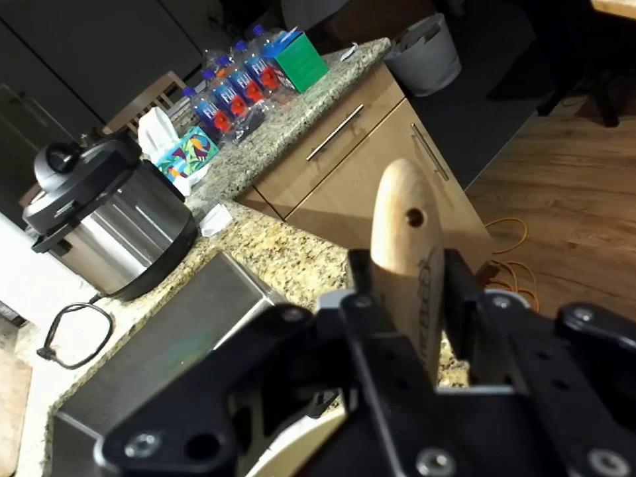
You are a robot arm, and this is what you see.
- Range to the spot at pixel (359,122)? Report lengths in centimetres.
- approx. 121.5 centimetres
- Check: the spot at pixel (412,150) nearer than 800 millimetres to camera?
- no
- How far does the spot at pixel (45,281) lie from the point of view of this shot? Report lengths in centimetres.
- approx. 117.6 centimetres
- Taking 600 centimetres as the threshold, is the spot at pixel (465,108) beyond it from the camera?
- no
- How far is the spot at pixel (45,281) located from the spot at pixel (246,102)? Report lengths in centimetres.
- approx. 72.6 centimetres
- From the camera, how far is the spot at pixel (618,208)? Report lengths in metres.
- approx. 1.495 metres
